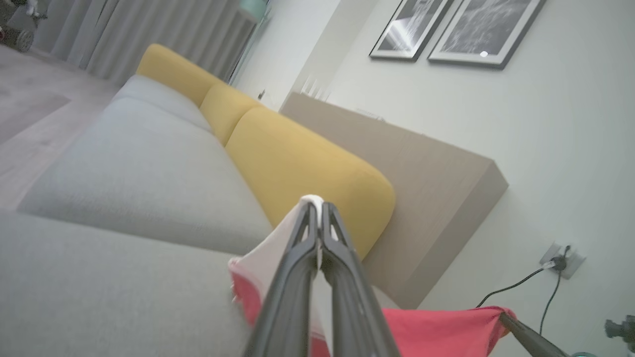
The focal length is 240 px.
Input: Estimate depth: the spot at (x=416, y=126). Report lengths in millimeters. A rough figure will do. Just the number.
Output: 1287
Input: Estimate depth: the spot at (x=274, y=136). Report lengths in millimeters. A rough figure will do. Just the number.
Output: 1117
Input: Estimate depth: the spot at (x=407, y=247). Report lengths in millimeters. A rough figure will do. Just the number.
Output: 839
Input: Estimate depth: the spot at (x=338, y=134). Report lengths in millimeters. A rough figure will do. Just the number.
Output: 1314
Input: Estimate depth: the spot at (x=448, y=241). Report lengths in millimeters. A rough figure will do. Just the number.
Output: 836
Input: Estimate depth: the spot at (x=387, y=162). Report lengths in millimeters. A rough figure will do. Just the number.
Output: 1019
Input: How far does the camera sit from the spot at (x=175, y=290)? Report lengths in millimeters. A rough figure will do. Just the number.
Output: 323
